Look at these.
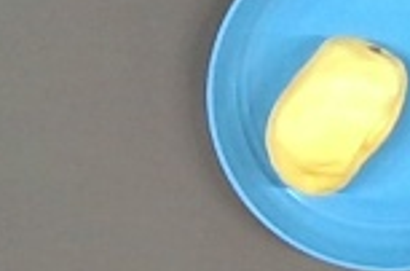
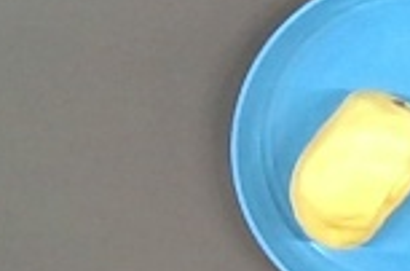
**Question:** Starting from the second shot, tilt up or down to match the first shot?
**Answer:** Down.

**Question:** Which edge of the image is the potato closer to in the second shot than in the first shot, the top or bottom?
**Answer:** Bottom.

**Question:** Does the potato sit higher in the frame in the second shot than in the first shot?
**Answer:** No.

